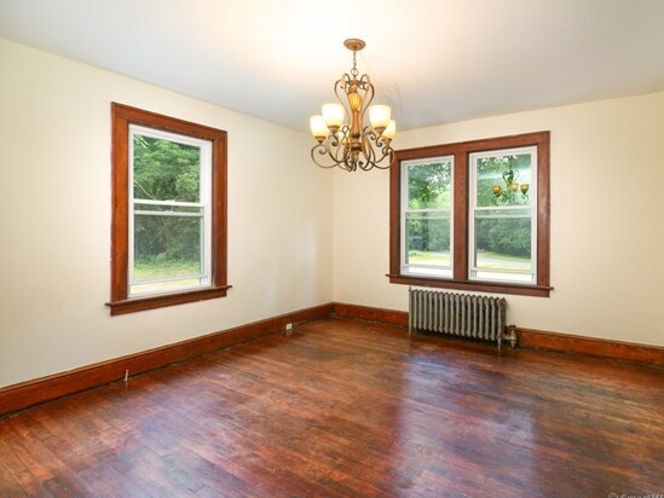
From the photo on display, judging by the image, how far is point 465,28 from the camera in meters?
2.56

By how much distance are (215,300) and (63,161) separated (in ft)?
6.30

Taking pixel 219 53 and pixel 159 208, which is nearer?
pixel 219 53

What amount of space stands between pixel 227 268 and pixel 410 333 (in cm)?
239

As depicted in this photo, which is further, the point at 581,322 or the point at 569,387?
the point at 581,322

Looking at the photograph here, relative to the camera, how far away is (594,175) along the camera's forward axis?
3.97m

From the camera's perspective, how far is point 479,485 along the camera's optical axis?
1.99m

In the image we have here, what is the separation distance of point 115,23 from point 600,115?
4379 millimetres

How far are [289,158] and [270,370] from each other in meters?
2.80

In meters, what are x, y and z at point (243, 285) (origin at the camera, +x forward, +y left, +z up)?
(4.66, 1.04, -0.44)

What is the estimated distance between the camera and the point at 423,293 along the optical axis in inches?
193

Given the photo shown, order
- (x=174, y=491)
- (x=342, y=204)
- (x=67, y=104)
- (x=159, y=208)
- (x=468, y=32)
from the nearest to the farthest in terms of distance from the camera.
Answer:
(x=174, y=491), (x=468, y=32), (x=67, y=104), (x=159, y=208), (x=342, y=204)

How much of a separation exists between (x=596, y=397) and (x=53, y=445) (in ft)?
12.6

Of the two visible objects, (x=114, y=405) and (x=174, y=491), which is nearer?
(x=174, y=491)

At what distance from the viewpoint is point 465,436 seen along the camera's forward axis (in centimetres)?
247

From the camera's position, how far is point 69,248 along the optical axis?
10.6 feet

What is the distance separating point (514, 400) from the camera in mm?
2981

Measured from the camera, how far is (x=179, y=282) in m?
4.12

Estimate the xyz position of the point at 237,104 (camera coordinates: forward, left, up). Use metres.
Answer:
(4.25, 1.01, 1.56)

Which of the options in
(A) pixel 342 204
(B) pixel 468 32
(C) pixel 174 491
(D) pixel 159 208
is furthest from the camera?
(A) pixel 342 204

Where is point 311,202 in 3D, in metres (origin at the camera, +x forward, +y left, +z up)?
(5.59, 0.29, 0.66)

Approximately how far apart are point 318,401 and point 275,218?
8.63 feet

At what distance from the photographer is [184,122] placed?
3.99 metres
